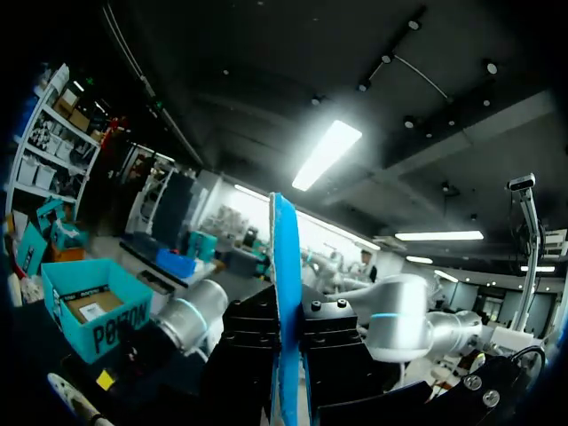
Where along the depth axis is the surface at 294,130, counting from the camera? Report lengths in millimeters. Looks like 3001mm.
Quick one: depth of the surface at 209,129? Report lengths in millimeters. I'd estimate 4041mm.
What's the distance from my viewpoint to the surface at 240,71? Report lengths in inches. About 80.8in from the camera.
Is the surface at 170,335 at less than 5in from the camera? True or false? false
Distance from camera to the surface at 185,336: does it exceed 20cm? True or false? true
